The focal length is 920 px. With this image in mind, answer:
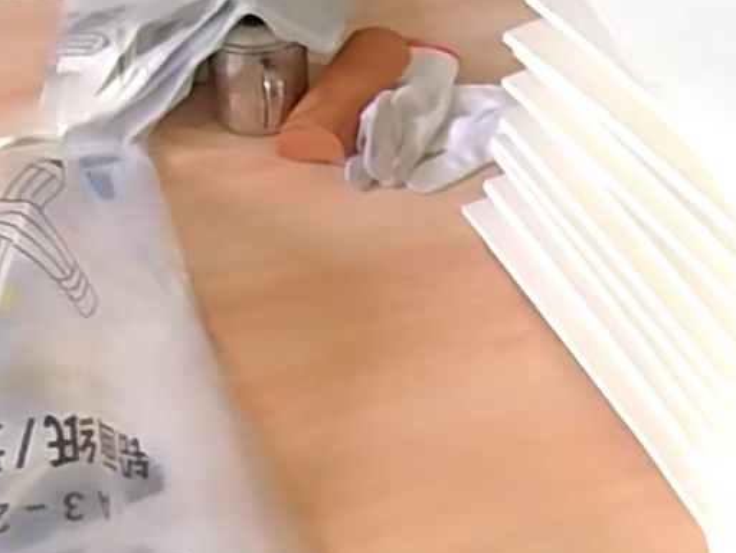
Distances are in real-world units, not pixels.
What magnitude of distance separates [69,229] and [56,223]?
0.035 feet

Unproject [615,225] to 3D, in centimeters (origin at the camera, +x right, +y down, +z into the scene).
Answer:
(14.5, -3.1, 56.2)

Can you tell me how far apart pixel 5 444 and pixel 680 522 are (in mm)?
356

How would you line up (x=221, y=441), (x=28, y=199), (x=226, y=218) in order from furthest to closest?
(x=226, y=218) > (x=221, y=441) > (x=28, y=199)

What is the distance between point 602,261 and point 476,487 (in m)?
0.16

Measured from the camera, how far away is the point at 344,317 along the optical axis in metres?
0.61

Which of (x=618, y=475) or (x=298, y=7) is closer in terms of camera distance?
(x=618, y=475)

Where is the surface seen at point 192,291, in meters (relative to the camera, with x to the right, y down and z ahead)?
(-0.121, 0.010, 0.629)

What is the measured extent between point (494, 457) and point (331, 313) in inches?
5.43

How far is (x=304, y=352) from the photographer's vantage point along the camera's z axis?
0.59 meters

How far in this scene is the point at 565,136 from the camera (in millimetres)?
590

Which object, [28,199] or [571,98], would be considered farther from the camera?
[571,98]

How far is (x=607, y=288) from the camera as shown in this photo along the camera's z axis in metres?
0.58

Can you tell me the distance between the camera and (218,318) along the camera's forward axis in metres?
0.61

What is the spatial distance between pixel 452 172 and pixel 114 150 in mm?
270

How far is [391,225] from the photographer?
70.1 cm

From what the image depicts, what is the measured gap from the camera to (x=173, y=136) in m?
0.76

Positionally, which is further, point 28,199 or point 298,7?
point 298,7

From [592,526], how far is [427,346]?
142 mm

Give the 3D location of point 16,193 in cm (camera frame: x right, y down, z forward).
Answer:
(-19.4, -4.5, 49.2)

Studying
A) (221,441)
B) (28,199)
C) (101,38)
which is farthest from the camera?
(101,38)

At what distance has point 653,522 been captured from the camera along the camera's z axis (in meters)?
0.53

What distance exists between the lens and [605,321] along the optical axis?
585mm
